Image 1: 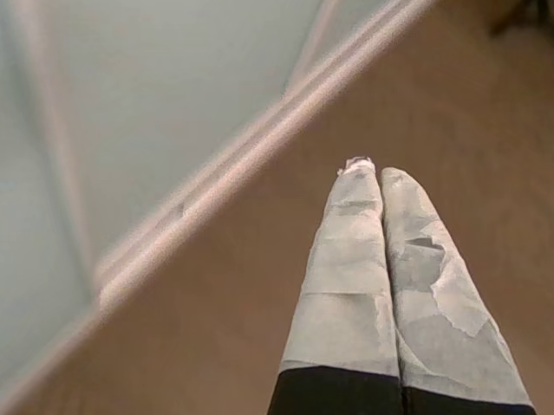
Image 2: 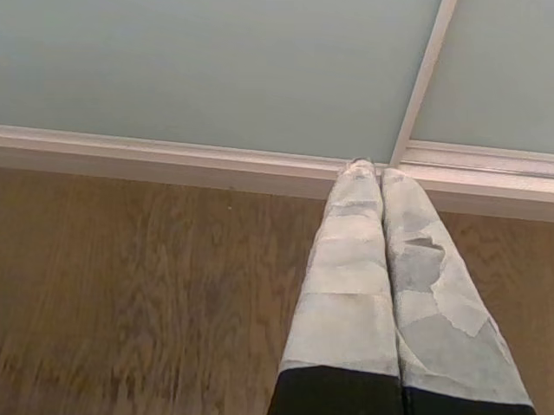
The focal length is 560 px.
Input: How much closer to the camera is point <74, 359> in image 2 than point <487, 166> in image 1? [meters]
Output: 0.58 meters
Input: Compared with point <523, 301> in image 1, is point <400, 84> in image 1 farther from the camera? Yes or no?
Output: yes
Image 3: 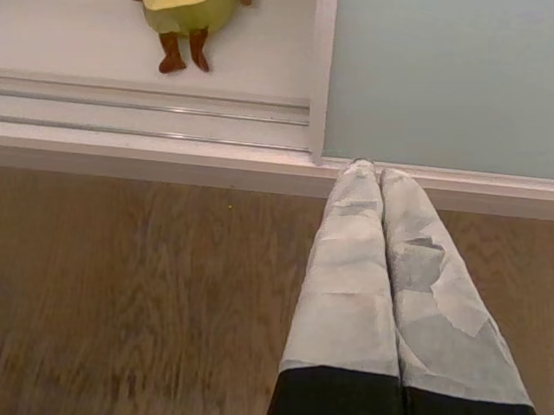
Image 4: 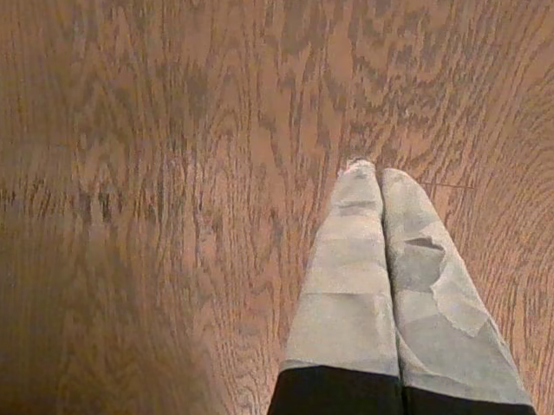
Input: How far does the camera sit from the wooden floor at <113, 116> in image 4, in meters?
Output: roughly 0.55 meters
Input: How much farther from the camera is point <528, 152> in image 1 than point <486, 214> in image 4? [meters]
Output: 0.80 meters
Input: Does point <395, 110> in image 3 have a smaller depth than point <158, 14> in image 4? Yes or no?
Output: no
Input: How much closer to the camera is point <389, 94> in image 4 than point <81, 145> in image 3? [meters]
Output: 0.23 meters
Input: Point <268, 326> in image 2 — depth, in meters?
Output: roughly 0.72 meters
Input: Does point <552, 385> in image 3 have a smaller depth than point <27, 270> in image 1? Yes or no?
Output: no
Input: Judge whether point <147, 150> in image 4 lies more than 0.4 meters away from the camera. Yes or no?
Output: yes
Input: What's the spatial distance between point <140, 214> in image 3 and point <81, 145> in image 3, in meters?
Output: roughly 0.12 meters
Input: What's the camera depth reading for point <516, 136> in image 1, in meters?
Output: roughly 1.36 meters
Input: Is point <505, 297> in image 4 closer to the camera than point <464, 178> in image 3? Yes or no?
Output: yes
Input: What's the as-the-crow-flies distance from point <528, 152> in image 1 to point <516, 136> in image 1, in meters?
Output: roughly 0.05 meters
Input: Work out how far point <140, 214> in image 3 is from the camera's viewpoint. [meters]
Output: roughly 0.79 meters
